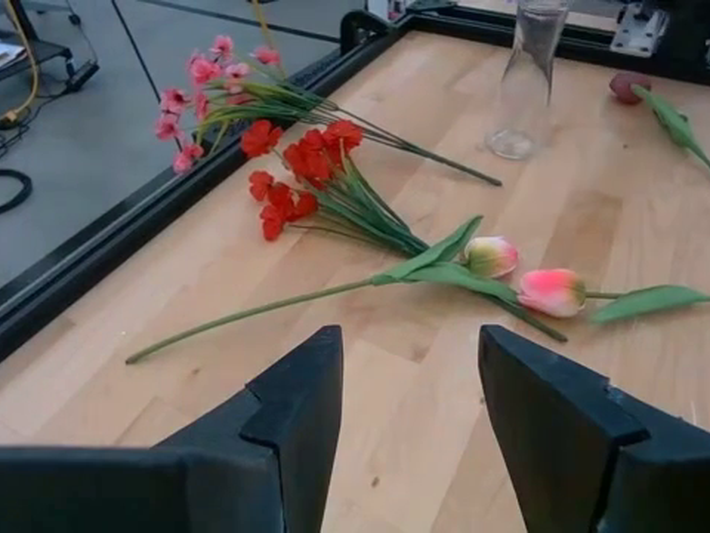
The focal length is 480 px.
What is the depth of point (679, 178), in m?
0.462
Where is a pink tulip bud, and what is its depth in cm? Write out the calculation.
Location: (550, 287)
Opposite edges: (519, 293), (585, 293)
Size in the image = 585 - 519 = 66 px
Actual size ~ 4.5 cm
Distance from the camera = focal length * actual size / size in the image = 480 * 4.5 / 66 = 32.7 cm
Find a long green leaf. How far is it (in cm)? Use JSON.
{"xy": [656, 298], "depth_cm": 34.7}
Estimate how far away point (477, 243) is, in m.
0.360
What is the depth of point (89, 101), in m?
2.498
